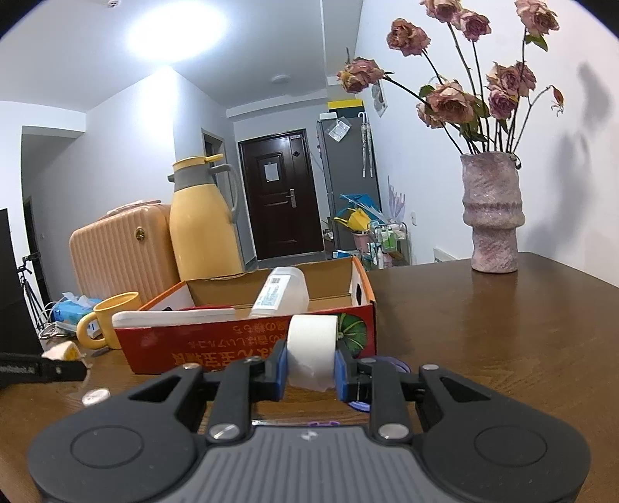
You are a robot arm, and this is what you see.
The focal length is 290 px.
Question: Measure the point at (495, 301) to the white roll seen at (311, 350), straight line.
Answer: About 15.0 in

Question: Where along the depth axis is the white roll seen at (311, 350), counting from the camera?
Answer: About 5.1 in

Question: How far is the point at (358, 33) from where the picture was taken?
Answer: About 78.8 in

Question: If I'm looking through this camera, how far away is the point at (436, 157)?
Answer: About 48.3 in

Question: What is the distance between the camera and the point at (495, 301)?
Answer: About 15.0 in

Question: In this picture, how far from the camera is the point at (318, 31)?
Answer: About 86.0 in

Question: How far away from the viewer does the point at (323, 116) sit?
Answer: About 109.1 in

Question: How far is the point at (115, 219) from where the picture was taken?
Answer: About 20.5 in

